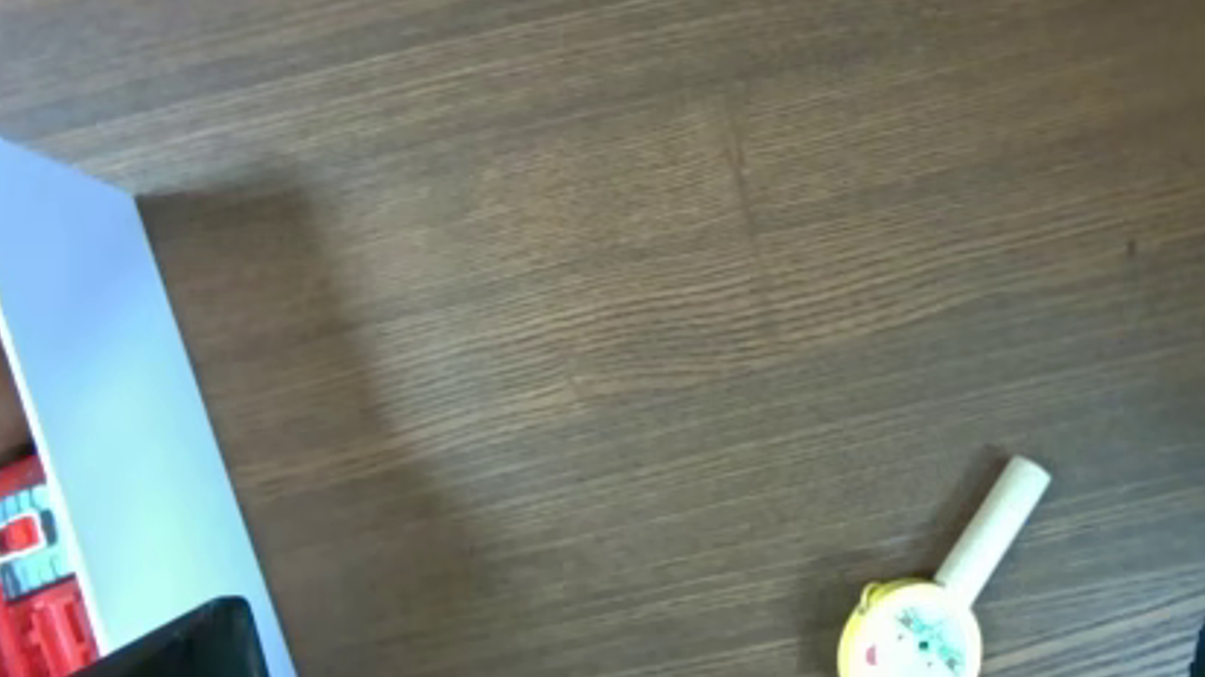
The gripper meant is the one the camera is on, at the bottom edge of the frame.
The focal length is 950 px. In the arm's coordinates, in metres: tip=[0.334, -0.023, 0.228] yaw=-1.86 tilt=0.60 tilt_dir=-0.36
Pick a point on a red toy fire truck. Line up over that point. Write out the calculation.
Red toy fire truck: at (7, 596)
Going straight down, the gripper lands at: (711, 514)
Offset right in the image ≈ -0.191 m
Offset up in the image ≈ -0.019 m
Image right, in the arm's axes = (cos(yaw), sin(yaw)) = (cos(-1.86), sin(-1.86)) = (-0.285, -0.958)
Image up, in the arm's axes = (-sin(yaw), cos(yaw)) = (0.958, -0.285)
Move = offset right × image right + offset up × image up = -0.191 × (-0.285, -0.958) + (-0.019) × (0.958, -0.285) = (0.036, 0.188) m
Goal = tip + move = (0.334, -0.023) + (0.036, 0.188) = (0.370, 0.165) m
Distance to move = √(0.036² + 0.188²) = 0.191 m
Lined up before moving (within 0.02 m)? 0.191 ≥ 0.02, so no
